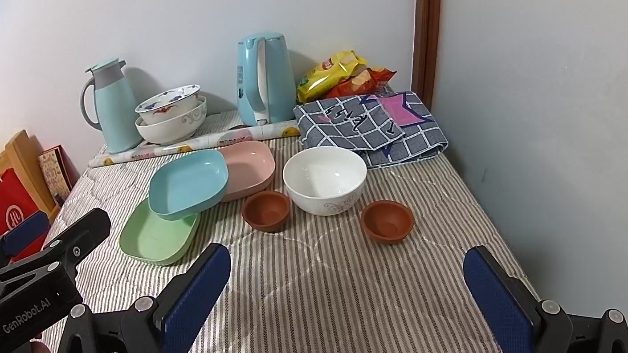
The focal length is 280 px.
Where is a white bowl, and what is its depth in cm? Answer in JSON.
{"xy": [323, 178], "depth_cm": 44.2}
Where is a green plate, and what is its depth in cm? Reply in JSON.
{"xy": [150, 238], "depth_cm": 35.1}
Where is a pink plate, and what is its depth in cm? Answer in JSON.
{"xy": [249, 160], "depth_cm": 51.3}
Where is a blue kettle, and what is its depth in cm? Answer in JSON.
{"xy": [266, 82], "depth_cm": 54.7}
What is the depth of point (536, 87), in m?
0.37
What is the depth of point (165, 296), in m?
0.07
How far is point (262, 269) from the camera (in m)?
0.33
